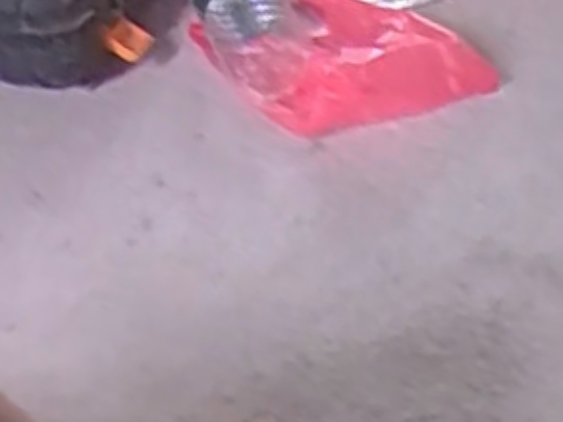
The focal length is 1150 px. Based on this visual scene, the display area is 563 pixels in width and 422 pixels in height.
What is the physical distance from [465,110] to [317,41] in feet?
0.672

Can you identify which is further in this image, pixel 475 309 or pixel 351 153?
pixel 351 153

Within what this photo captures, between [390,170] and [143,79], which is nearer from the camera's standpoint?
[390,170]

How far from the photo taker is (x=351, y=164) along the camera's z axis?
1076 mm

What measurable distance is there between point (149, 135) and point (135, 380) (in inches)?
13.27

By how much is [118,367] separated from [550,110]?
19.33 inches

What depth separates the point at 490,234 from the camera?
0.961 m

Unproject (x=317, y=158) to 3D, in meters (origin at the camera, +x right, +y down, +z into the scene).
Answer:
(0.034, -0.049, 1.088)

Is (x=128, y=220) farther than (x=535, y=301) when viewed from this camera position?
Yes

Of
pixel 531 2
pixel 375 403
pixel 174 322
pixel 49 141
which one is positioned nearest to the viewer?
pixel 375 403

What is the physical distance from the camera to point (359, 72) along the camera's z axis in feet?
3.531

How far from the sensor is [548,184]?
3.284 feet

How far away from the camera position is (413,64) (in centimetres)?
109.8

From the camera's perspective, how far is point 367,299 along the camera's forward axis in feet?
3.020

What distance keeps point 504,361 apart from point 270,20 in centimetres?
48.6

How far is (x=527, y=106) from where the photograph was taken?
111.7 cm

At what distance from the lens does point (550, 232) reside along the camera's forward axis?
950 mm

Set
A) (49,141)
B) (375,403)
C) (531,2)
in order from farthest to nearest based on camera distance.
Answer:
(531,2), (49,141), (375,403)

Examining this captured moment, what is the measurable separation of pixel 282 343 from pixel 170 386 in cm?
9.1

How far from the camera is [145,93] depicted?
1223 millimetres

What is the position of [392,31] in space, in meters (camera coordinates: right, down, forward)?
(0.116, -0.188, 1.194)

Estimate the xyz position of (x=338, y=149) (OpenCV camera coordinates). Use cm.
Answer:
(5.4, -5.9, 109.2)

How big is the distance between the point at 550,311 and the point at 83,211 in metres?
0.437
